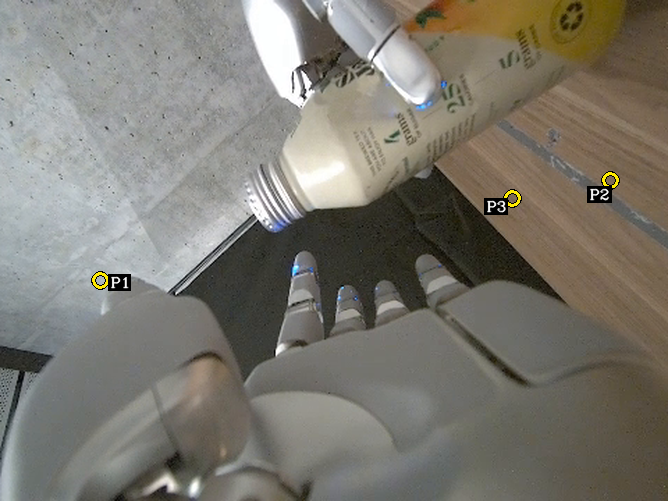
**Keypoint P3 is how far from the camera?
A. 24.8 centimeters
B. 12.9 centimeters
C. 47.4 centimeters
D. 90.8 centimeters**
C

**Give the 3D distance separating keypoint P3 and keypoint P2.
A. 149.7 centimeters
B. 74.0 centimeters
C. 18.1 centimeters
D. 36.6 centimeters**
C

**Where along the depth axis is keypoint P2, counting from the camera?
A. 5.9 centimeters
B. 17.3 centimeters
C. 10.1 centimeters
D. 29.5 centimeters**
D

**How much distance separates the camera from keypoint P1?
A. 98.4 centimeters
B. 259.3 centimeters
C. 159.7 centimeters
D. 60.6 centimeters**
A

